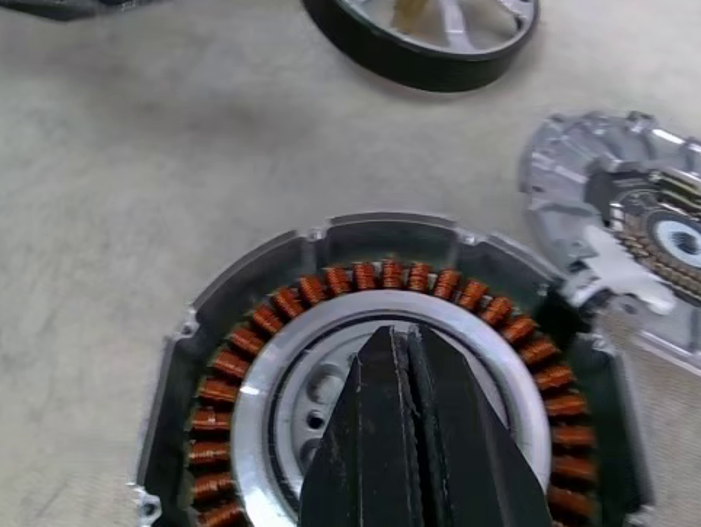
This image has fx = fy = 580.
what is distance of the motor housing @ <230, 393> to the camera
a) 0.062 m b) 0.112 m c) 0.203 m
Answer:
b
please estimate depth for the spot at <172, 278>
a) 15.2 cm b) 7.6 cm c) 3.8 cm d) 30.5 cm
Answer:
a
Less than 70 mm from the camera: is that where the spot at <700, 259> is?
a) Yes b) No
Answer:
b
